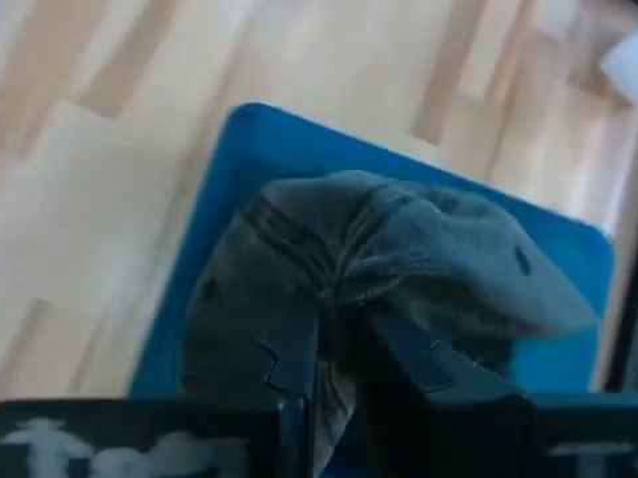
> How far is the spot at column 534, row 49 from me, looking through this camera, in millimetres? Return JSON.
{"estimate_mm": 372}
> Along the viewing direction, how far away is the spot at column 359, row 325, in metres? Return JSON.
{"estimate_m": 0.091}
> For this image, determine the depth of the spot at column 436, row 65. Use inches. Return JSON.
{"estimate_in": 13.8}
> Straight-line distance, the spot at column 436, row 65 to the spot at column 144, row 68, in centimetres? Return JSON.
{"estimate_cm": 22.6}
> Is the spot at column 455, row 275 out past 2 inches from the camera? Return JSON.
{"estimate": true}
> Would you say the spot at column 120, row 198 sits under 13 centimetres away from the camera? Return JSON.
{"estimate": false}
